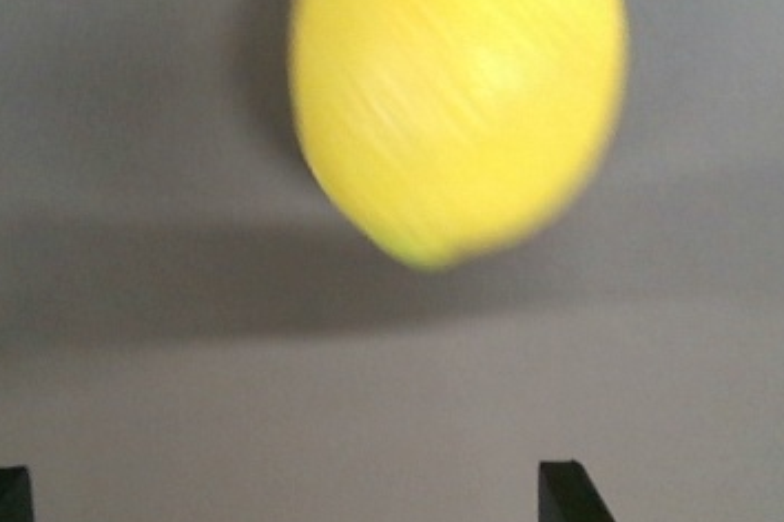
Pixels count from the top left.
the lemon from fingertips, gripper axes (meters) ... right: 0.030; up: 0.083; back: 0.014
